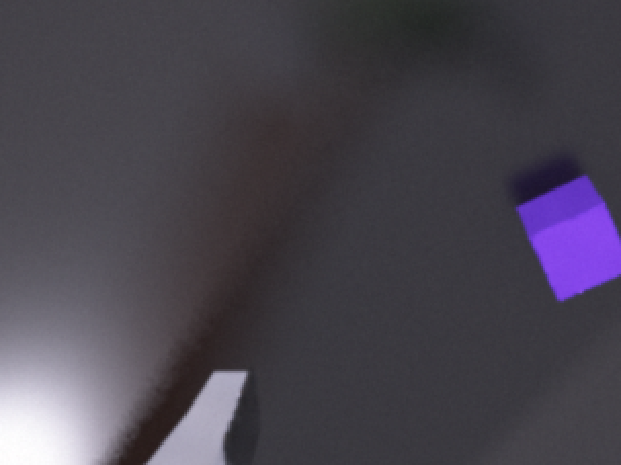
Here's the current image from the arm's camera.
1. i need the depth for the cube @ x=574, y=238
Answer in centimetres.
22 cm
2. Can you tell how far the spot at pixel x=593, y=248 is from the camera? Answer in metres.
0.22 m
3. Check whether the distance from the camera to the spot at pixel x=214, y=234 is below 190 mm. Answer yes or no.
no
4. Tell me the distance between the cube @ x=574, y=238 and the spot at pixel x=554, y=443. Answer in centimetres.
9 cm
